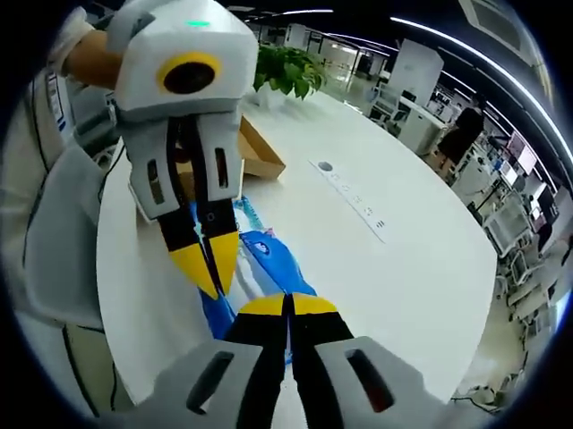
Which object has the greater depth, point <381, 102> or point <402, 183>? Comparing how far point <381, 102> and point <402, 183> are from the camera, the farther is point <381, 102>.
How much distance separates the camera from point <416, 96>? Point <416, 96> lies at roughly 3433 millimeters from the camera.
Which is the more distant of point <235, 94> and point <280, 135>? In terms of distance to the camera, between point <235, 94> and point <280, 135> the larger belongs to point <280, 135>.
Point <192, 313> and point <354, 135>: which one is nearer to the camera? Between point <192, 313> and point <354, 135>, the lens is nearest to point <192, 313>.
Distance of point <416, 96> relative to point <381, 102>? Point <381, 102> and point <416, 96> are 2406 millimeters apart.
